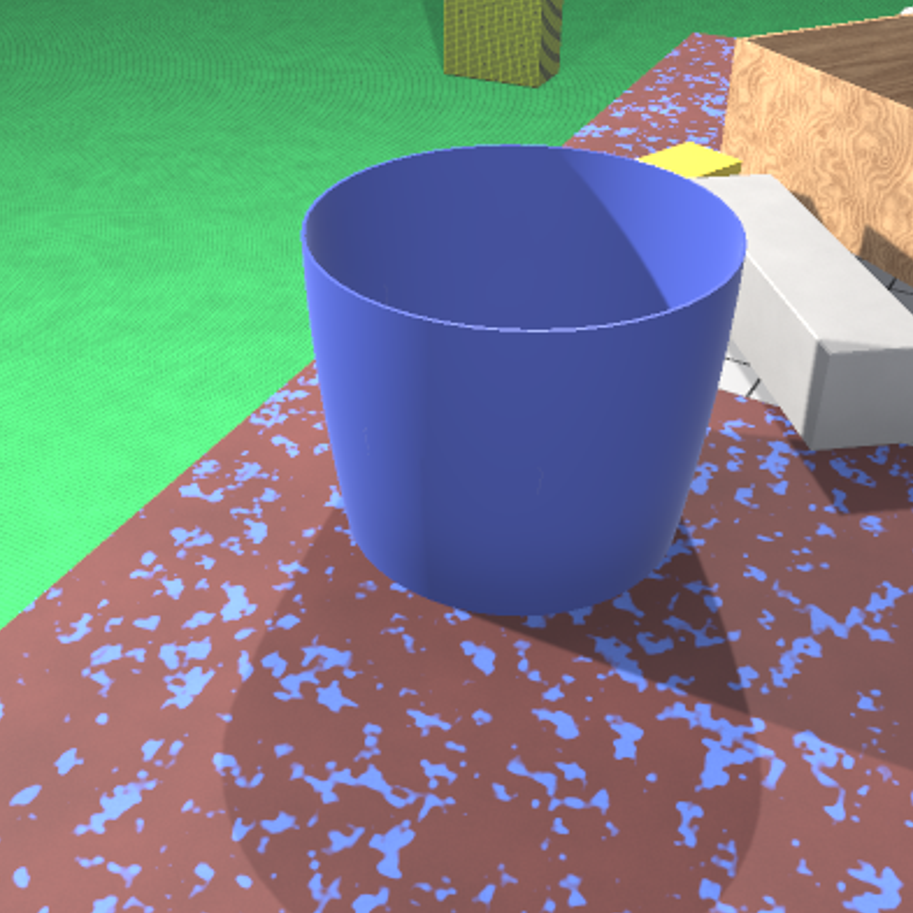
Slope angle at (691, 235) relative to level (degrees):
88
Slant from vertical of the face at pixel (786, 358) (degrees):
0
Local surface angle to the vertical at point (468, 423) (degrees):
3
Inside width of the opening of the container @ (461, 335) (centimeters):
13.4
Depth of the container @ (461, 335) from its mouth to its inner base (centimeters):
10.7
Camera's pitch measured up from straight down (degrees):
54
